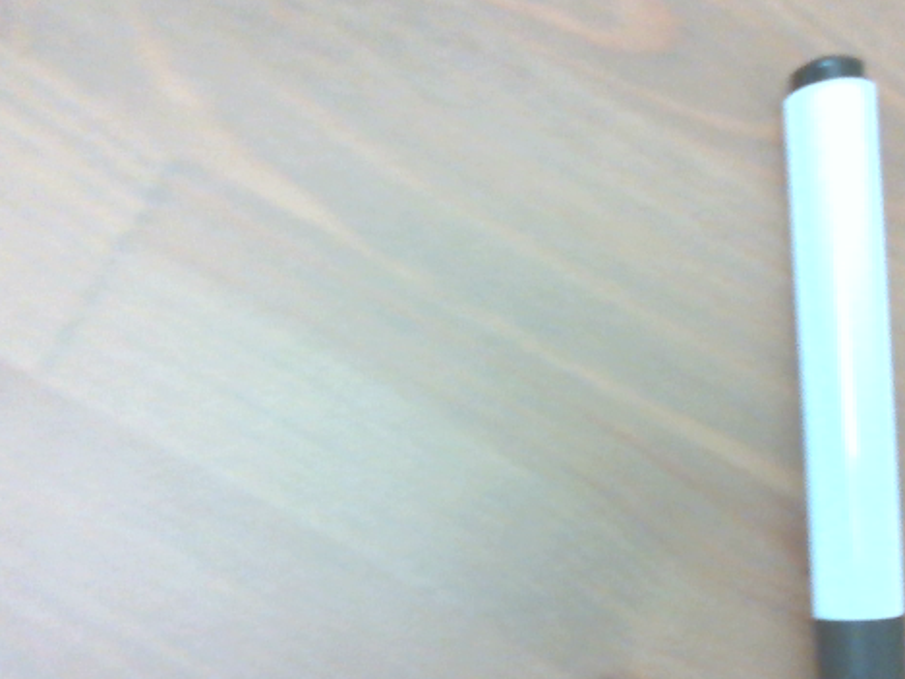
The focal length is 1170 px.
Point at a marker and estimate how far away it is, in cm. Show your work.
Location: (834, 101)
Opposite edges: (805, 448), (895, 443)
Size in pixels = sqrt((895 - 805)**2 + (448 - 443)**2) = 90 px
True size ~ 1.5 cm
Depth = focal length * true size / size in pixels = 1170 * 1.5 / 90 = 19.5 cm
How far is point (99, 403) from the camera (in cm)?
19.5
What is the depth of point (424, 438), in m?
0.20
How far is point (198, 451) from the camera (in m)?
0.20
